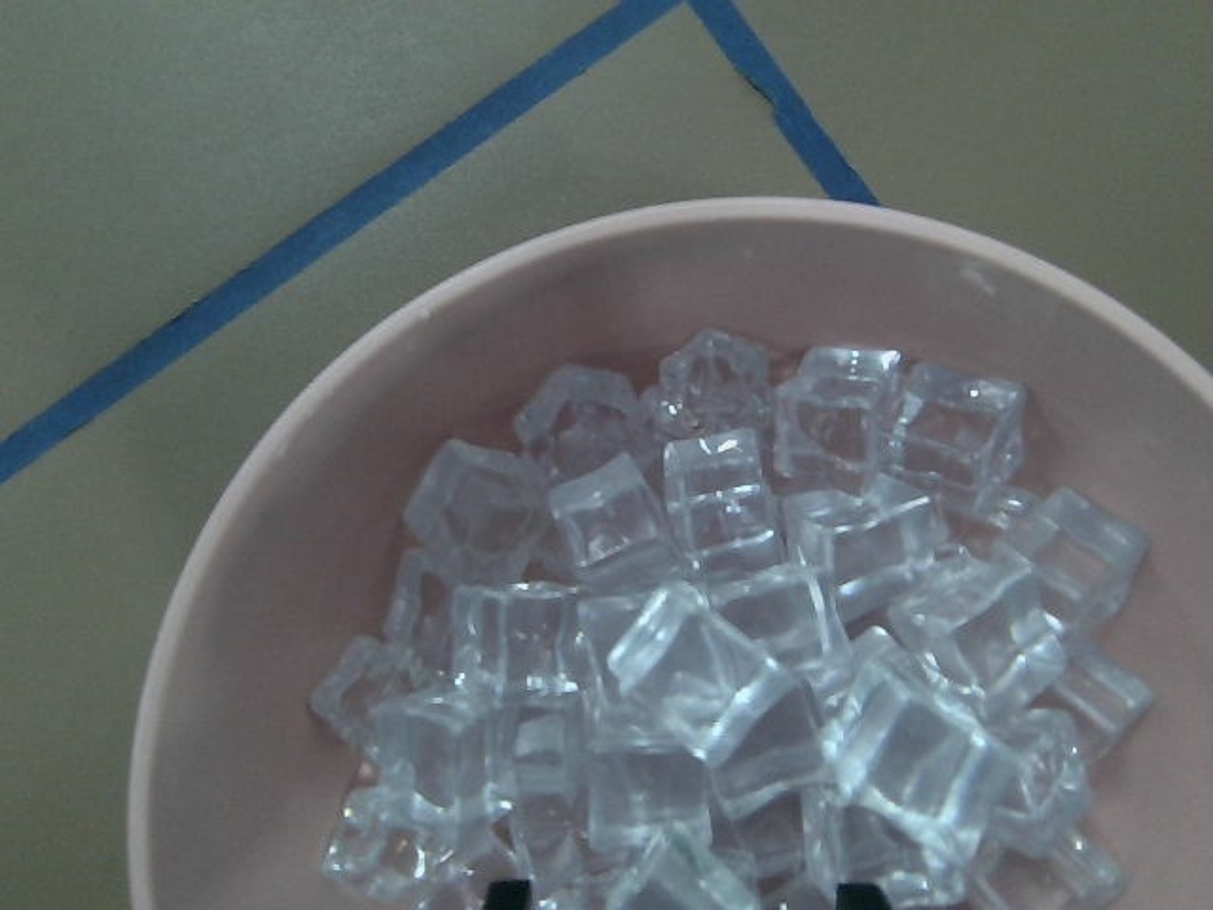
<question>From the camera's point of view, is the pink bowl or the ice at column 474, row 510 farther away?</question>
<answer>ice</answer>
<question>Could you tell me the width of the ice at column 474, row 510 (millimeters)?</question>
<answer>28</answer>
